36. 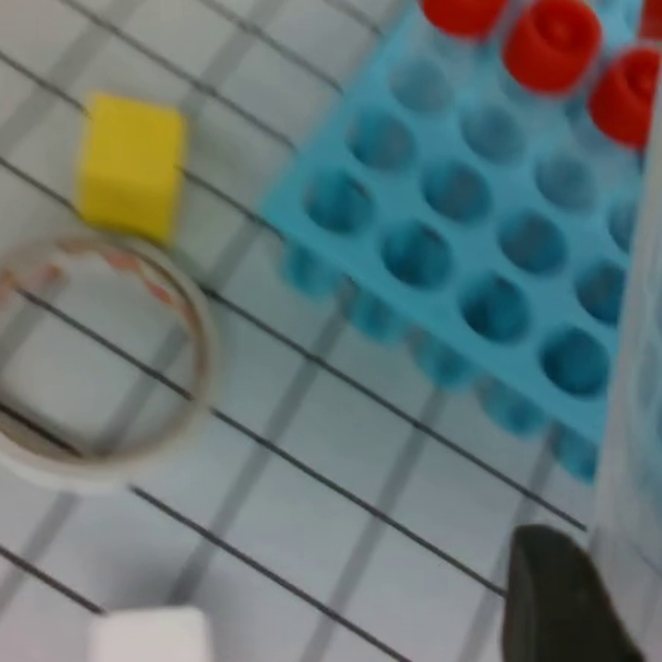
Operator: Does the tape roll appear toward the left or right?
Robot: left
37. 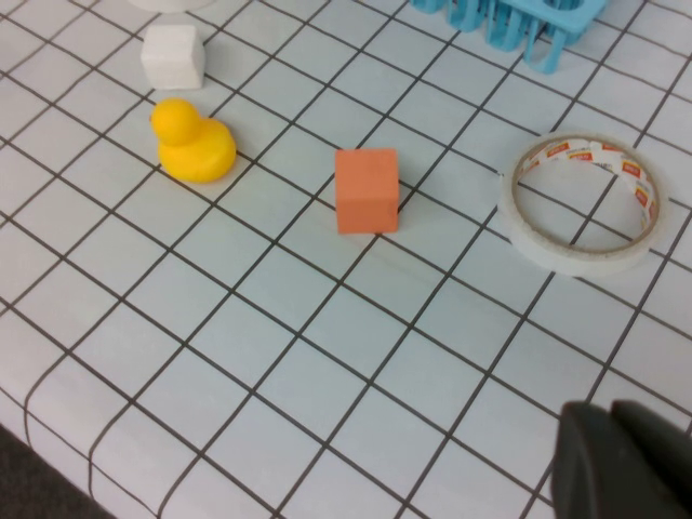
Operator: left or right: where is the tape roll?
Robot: right
